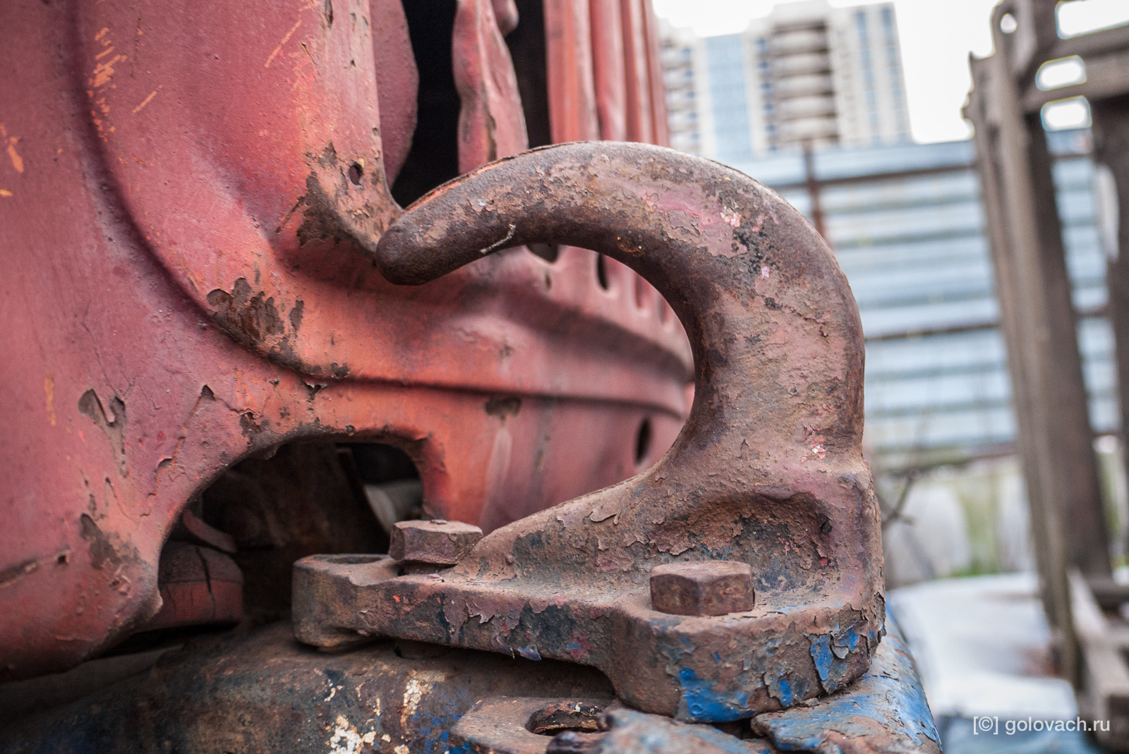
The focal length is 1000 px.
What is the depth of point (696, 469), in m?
0.288
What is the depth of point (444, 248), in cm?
29.0
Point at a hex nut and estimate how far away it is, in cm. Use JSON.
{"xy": [703, 587], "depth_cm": 25.1}
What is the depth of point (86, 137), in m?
0.272
